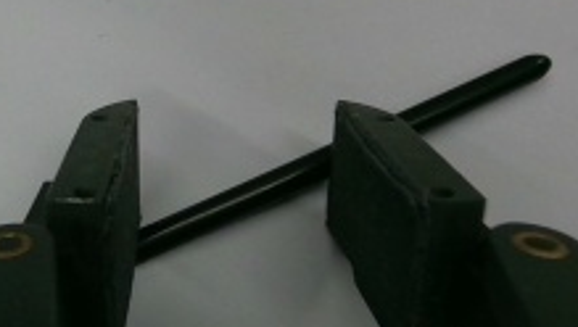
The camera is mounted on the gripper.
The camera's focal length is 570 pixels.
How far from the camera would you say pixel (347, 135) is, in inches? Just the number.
3.6

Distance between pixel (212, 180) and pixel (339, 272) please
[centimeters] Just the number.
2.9

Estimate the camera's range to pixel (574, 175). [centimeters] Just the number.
12.3

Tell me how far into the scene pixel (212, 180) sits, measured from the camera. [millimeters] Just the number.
111

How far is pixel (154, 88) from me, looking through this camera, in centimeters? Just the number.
11.5

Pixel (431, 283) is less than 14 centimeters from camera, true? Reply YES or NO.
YES.

